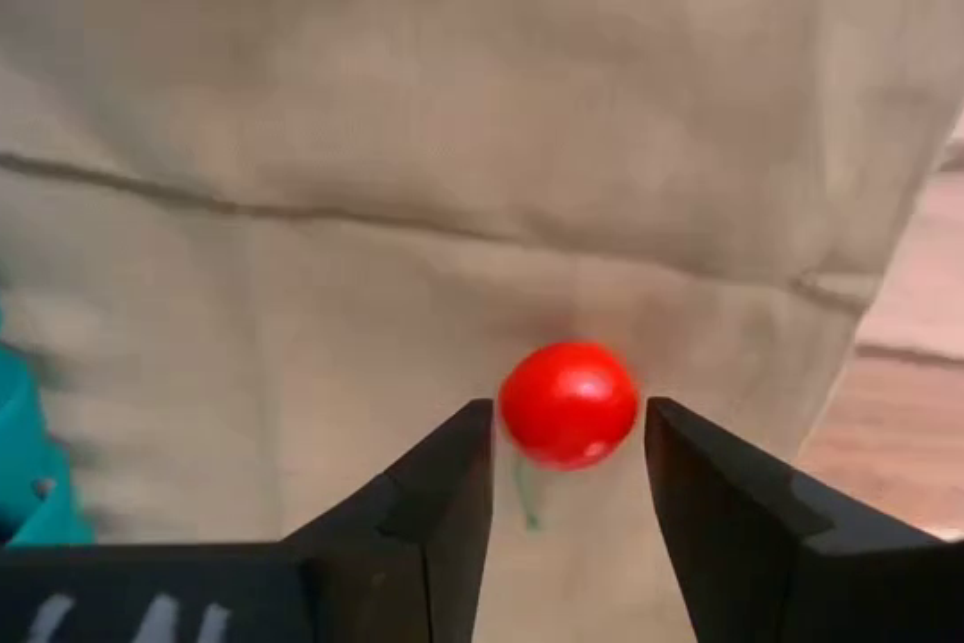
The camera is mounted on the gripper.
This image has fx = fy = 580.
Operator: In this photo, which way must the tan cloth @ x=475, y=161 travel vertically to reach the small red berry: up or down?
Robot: down
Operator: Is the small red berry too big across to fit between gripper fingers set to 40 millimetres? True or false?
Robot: false
